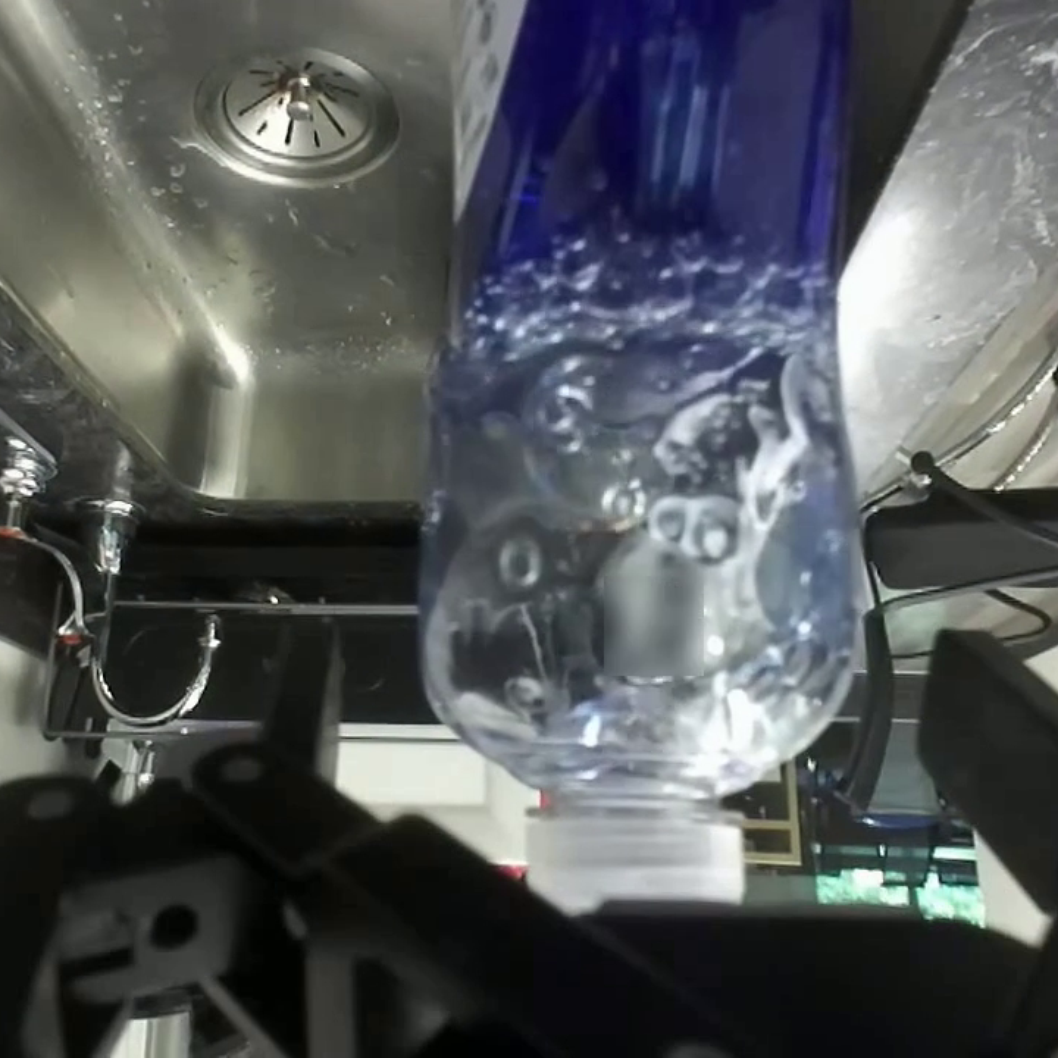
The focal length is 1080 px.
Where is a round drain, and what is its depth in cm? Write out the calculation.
Position in the image: (299, 119)
Opposite edges: (209, 136), (391, 102)
Apparent span = sqrt((391 - 209)^2 + (136 - 102)^2) = 185 px
Actual span ≈ 11.0 cm
Depth = focal length * actual span / apparent span = 1080 * 11.0 / 185 = 64.2 cm
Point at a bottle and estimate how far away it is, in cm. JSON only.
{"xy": [638, 570], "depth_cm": 14.7}
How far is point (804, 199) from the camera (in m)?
0.158
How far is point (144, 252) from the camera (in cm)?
70.5
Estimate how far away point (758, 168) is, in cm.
15.6
